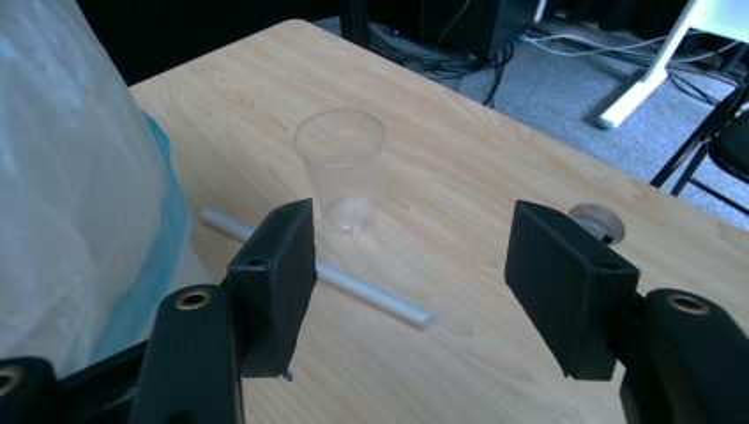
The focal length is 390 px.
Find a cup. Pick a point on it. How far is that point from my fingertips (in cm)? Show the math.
Where the fingertips would meet: at (404, 233), depth ≈ 11.2 cm
Cup: at (340, 136), depth ≈ 32.8 cm
Ahead = object depth − fingertip depth = 32.8 − 11.2 = 21.6 cm
Right of the fingertips ≈ -3.8 cm
Down from the fingertips ≈ -7.0 cm
Distance = √(ahead² + right² + down²) = √(21.6² + (-3.8)² + (-7.0)²) = 23.0 cm
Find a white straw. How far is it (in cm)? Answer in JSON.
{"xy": [235, 228], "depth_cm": 35.7}
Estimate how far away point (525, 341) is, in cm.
28.6
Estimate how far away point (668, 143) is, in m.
1.295
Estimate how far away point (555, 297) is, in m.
0.080
